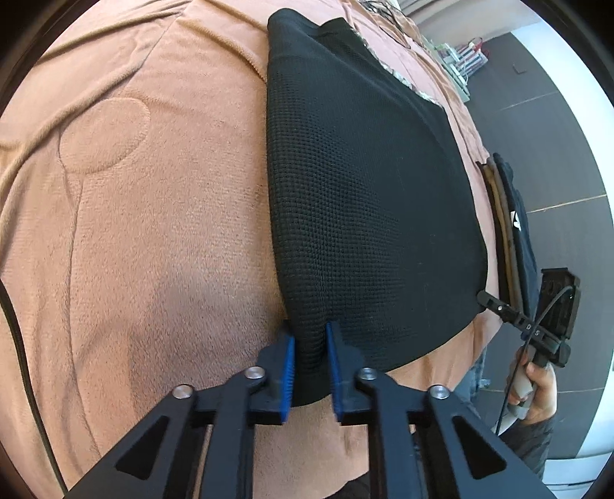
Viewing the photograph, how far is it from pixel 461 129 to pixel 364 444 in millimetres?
590

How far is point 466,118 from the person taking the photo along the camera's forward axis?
0.455 meters

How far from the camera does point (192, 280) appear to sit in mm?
89

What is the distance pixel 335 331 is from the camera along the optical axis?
10.5 cm

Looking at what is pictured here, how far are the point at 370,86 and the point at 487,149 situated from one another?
4.856ft

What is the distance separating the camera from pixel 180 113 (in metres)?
0.091

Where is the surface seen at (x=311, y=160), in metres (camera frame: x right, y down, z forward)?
(0.001, -0.054, 0.113)

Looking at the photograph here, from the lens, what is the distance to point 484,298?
0.233 m

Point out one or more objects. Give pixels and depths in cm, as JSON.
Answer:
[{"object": "black garment", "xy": [357, 184], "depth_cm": 13.3}, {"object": "orange blanket", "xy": [154, 230], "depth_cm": 8.1}]

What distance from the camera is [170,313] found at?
8.1 cm

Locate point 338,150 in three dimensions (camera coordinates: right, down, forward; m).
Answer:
(0.017, -0.067, 0.126)

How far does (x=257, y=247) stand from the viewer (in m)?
0.107

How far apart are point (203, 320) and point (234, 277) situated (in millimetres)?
23

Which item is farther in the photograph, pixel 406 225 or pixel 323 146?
pixel 406 225

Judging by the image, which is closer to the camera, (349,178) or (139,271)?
(139,271)

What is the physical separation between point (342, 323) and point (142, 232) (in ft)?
0.342

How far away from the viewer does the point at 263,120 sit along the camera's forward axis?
0.388 feet

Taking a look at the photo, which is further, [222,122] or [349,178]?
[349,178]
